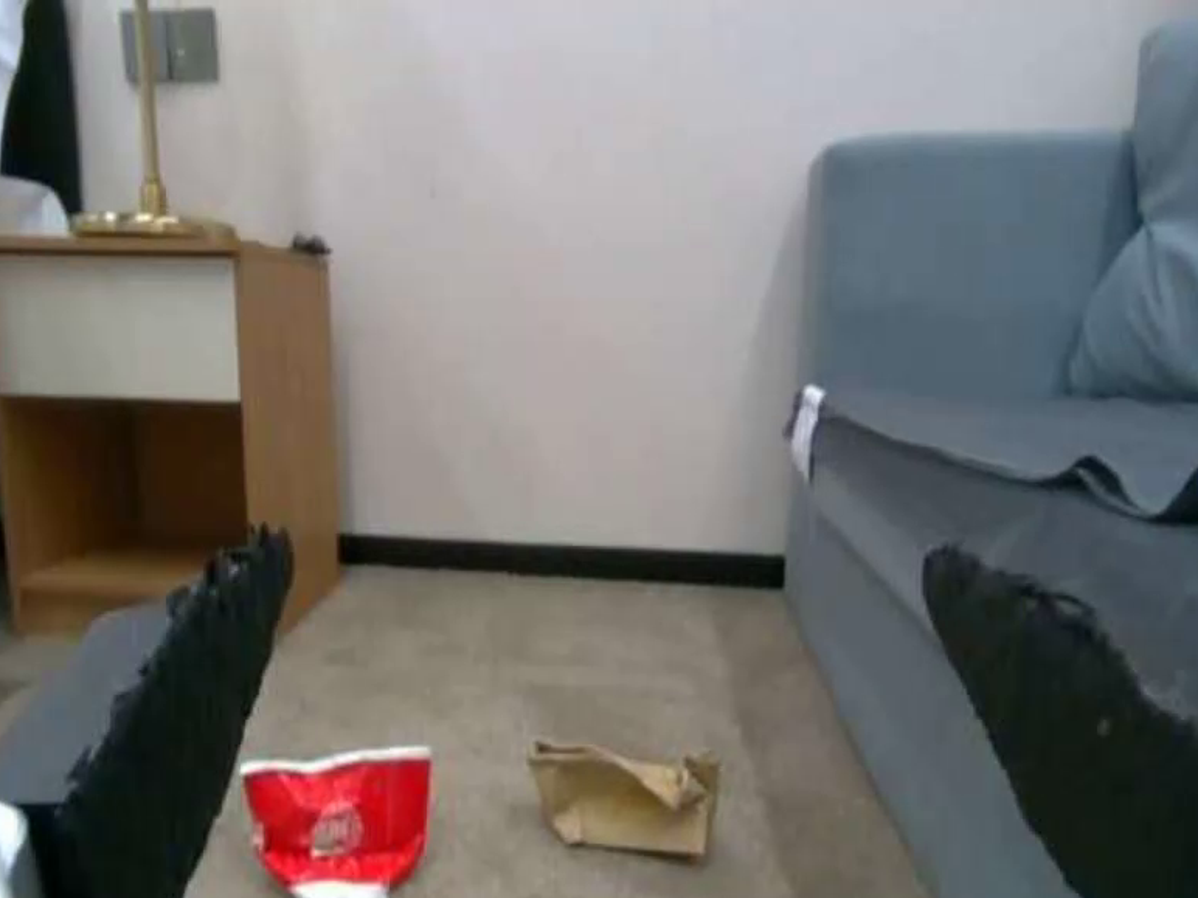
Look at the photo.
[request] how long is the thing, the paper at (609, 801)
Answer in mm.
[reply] 169 millimetres
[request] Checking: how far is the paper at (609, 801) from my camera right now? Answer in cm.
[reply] 73.4 centimetres
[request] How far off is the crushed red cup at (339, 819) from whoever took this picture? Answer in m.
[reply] 0.669 metres
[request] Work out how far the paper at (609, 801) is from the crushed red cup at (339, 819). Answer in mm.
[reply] 254 millimetres
